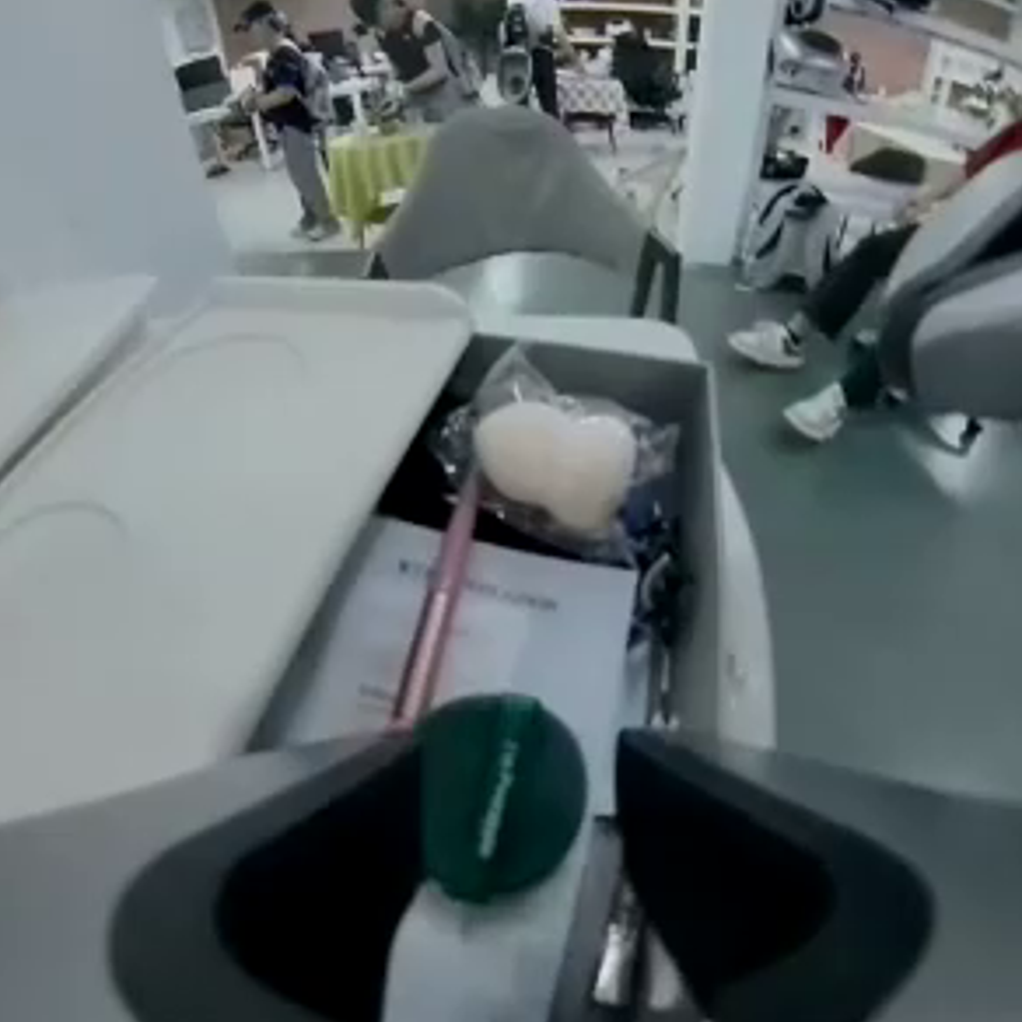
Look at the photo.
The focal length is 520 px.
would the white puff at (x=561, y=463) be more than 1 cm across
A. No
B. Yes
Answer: B
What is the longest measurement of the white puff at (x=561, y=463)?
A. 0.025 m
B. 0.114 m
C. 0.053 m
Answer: C
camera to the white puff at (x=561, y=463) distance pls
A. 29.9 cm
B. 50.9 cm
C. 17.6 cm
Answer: C
